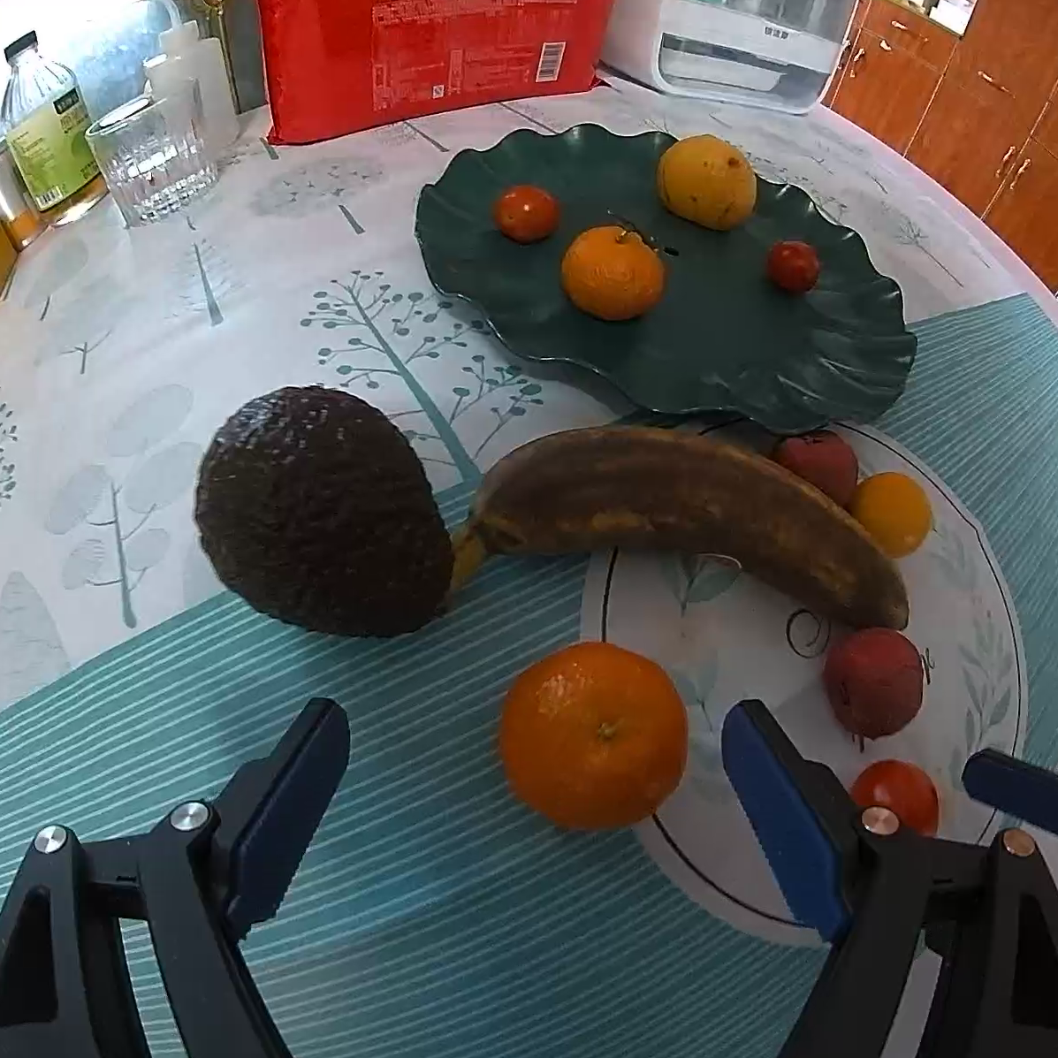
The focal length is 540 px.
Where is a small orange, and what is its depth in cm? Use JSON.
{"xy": [593, 739], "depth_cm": 11.2}
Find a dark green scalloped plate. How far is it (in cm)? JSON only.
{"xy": [819, 356], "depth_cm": 20.8}
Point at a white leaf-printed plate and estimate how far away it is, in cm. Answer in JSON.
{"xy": [731, 640], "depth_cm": 16.1}
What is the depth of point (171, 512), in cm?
16.4
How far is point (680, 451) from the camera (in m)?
0.15
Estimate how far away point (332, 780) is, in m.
0.10
